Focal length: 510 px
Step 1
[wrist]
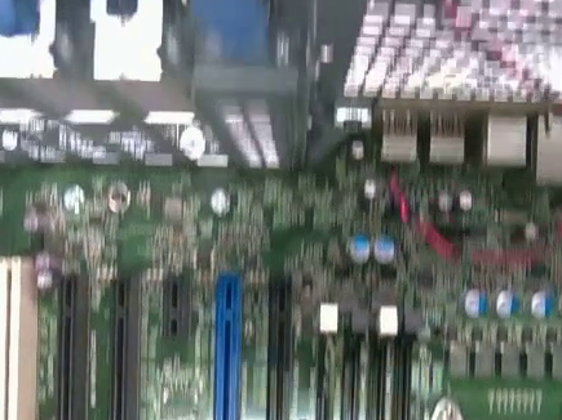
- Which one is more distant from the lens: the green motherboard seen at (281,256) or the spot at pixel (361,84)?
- The green motherboard seen at (281,256).
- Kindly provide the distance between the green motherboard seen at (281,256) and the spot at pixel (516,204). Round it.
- 10 cm.
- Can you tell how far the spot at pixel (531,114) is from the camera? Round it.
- 18 cm.
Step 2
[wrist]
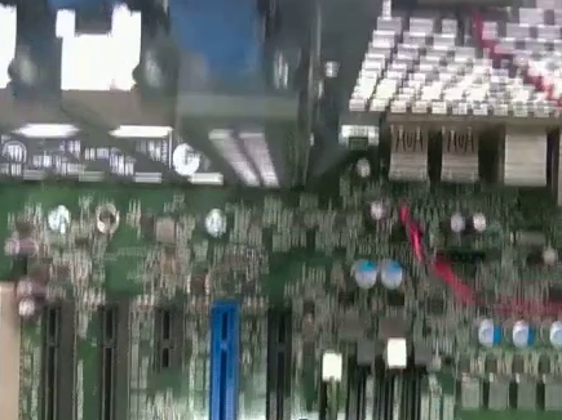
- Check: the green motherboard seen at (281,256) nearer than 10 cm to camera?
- Nope.
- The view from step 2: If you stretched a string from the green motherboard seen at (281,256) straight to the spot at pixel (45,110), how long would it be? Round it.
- 11 cm.
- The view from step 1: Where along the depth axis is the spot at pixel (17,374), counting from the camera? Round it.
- 19 cm.
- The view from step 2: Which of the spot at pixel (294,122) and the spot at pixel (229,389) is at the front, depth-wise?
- The spot at pixel (294,122).
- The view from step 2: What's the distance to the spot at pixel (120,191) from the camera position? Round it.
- 19 cm.
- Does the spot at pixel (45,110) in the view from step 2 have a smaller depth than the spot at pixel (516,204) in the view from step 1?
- Yep.
